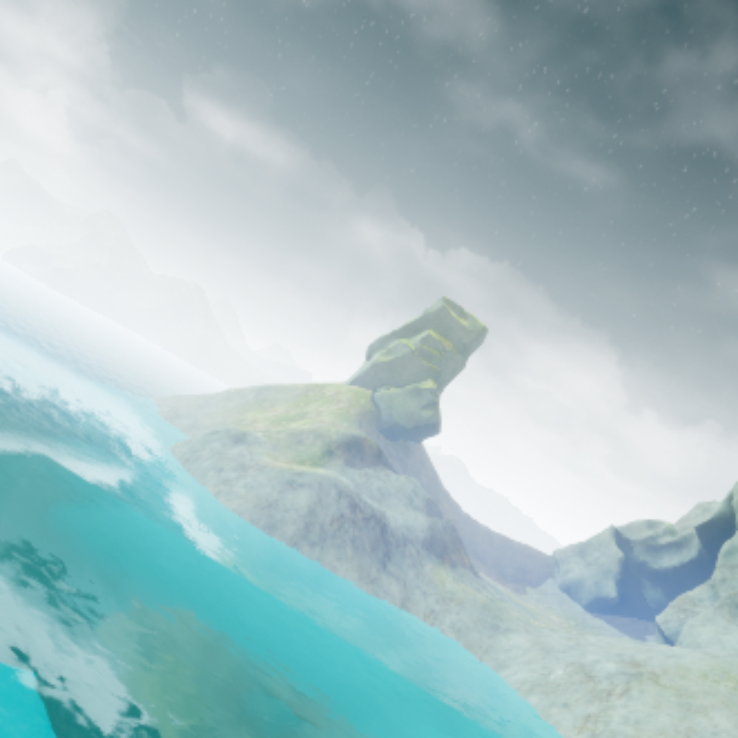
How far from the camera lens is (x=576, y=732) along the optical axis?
35.9 m

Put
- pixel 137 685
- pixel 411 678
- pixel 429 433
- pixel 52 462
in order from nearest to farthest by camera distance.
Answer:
pixel 137 685, pixel 411 678, pixel 52 462, pixel 429 433

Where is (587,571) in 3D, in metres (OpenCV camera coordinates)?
(19.31, 18.56, 67.40)

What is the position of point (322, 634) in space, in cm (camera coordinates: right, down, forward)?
(-261, 1372, 3646)

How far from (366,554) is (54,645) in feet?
66.4

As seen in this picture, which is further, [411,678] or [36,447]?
[36,447]

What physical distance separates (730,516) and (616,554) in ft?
32.7

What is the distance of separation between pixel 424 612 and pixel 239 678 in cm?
1576

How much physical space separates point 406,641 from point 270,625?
957cm

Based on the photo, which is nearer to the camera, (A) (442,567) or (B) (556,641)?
(B) (556,641)

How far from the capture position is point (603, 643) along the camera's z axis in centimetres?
4366

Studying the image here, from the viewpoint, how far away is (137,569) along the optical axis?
35619mm

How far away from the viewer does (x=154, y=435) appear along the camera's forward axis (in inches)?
2536

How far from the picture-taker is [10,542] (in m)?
35.0

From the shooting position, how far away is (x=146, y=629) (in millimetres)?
32829

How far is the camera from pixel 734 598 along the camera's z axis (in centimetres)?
4728

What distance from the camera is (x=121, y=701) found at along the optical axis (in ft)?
95.5

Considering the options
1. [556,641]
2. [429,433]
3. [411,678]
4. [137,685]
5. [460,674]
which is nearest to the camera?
[137,685]

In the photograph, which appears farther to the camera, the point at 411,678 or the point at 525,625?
the point at 525,625

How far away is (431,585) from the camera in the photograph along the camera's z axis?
46941 mm

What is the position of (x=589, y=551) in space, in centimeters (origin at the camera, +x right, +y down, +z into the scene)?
(2036, 1747, 7038)

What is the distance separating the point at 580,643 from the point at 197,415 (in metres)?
43.4

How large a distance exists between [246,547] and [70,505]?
1044 cm
